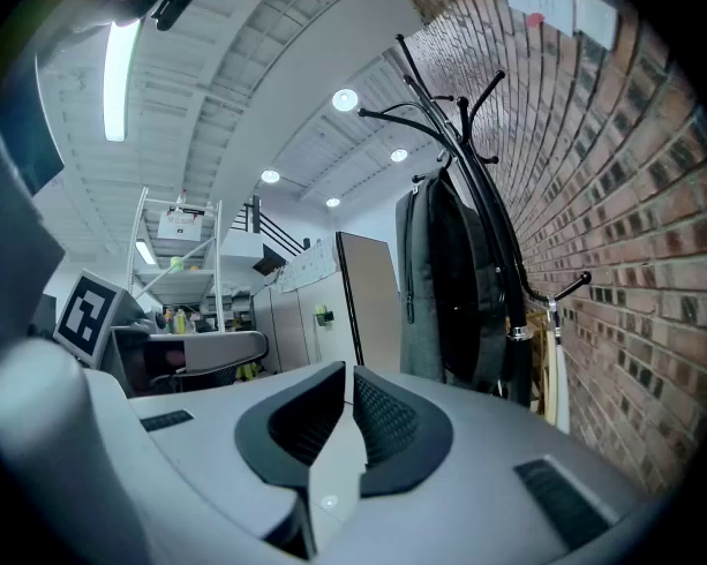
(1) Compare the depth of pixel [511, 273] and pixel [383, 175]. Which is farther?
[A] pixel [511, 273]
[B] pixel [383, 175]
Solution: [B]
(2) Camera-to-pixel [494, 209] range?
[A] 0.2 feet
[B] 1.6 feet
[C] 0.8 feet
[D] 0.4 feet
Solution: [C]
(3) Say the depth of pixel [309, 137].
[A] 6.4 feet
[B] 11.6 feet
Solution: [B]
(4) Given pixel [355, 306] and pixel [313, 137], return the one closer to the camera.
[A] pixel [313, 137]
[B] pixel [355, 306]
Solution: [B]
